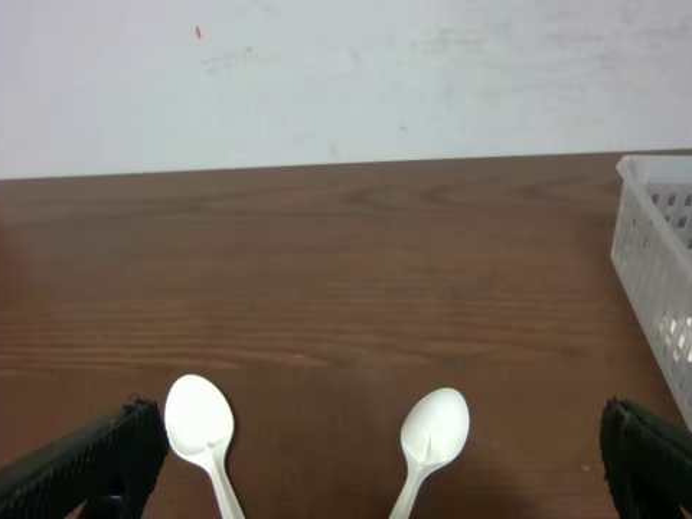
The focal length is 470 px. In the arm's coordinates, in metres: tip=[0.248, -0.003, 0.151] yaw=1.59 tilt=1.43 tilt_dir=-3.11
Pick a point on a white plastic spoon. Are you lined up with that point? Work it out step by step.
White plastic spoon: at (198, 413)
Where the gripper would land if lowered straight down: below the image
Gap right in the image ~ -0.115 m
Gap up in the image ~ 0.124 m
Image right, in the arm's axes = (cos(yaw), sin(yaw)) = (cos(1.59), sin(1.59)) = (-0.019, 1.000)
Image up, in the arm's axes = (-sin(yaw), cos(yaw)) = (-1.000, -0.019)
Move = gap right * image right + gap up * image up = -0.115 * (-0.019, 1.000) + 0.124 * (-1.000, -0.019) = (-0.122, -0.117) m
Goal = tip + move = (0.248, -0.003) + (-0.122, -0.117) = (0.126, -0.120) m
Distance to move = sqrt((-0.122)**2 + (-0.117)**2) = 0.169 m
Lined up (within 0.02 m)? 0.169 >= 0.02, so no
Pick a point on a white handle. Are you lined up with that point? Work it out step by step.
White handle: at (215, 470)
Where the gripper would land if lowered straight down: below the image
Gap right in the image ~ -0.095 m
Gap up in the image ~ 0.090 m
Image right, in the arm's axes = (cos(yaw), sin(yaw)) = (cos(1.59), sin(1.59)) = (-0.019, 1.000)
Image up, in the arm's axes = (-sin(yaw), cos(yaw)) = (-1.000, -0.019)
Move = gap right * image right + gap up * image up = -0.095 * (-0.019, 1.000) + 0.090 * (-1.000, -0.019) = (-0.088, -0.097) m
Goal = tip + move = (0.248, -0.003) + (-0.088, -0.097) = (0.160, -0.100) m
Distance to move = sqrt((-0.088)**2 + (-0.097)**2) = 0.131 m
Lined up (within 0.02 m)? 0.131 >= 0.02, so no
